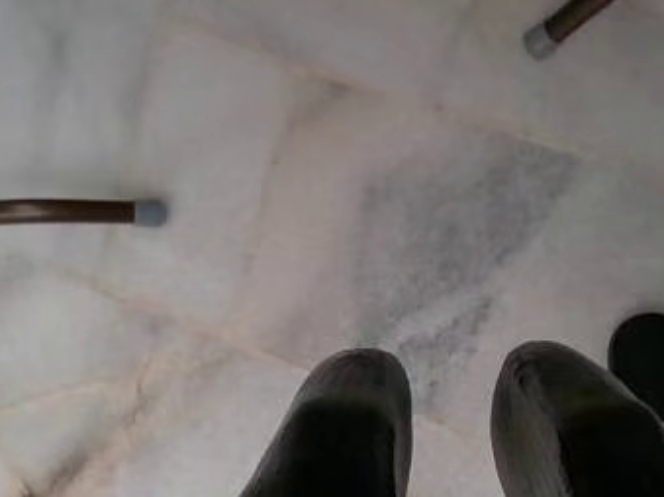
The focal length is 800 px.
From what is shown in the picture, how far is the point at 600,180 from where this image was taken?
2.144 ft

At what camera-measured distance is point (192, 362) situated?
0.747m

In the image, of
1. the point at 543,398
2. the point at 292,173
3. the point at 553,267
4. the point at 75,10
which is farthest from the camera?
the point at 75,10

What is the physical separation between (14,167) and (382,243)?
40.2 cm

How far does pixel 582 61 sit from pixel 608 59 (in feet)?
0.068

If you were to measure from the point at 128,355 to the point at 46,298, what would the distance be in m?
0.110

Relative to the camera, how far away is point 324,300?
713 mm

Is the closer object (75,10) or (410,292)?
(410,292)

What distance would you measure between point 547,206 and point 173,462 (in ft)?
1.346

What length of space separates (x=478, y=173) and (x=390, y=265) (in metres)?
0.109

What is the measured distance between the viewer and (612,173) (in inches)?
25.66

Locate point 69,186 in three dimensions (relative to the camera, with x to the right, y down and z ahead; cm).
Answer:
(-25.9, -5.9, 82.1)

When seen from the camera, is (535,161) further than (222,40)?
No

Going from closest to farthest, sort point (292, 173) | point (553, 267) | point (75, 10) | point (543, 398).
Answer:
point (543, 398)
point (553, 267)
point (292, 173)
point (75, 10)

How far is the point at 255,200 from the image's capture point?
74.9 cm

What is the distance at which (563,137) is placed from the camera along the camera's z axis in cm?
66.7

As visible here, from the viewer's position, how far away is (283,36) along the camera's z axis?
2.506ft

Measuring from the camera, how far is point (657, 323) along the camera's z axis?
24.37 inches

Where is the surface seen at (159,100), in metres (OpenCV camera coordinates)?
(-0.165, -0.141, 0.800)

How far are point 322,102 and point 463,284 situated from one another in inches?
8.33

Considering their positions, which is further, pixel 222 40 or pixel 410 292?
pixel 222 40

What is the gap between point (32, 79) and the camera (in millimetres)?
861

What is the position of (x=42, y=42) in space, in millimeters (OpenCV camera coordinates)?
(-296, -210, 865)
